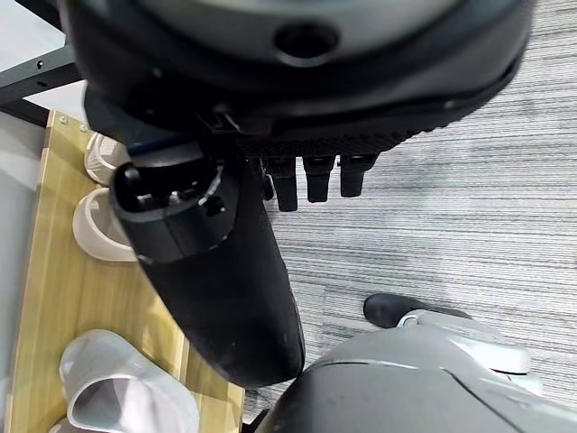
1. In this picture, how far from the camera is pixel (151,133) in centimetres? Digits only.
6.3
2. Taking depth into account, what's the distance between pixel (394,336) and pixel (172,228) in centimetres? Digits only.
8.9
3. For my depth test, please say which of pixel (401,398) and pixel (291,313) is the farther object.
pixel (291,313)
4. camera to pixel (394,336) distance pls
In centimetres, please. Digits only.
10.4
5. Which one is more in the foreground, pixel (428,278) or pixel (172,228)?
pixel (172,228)
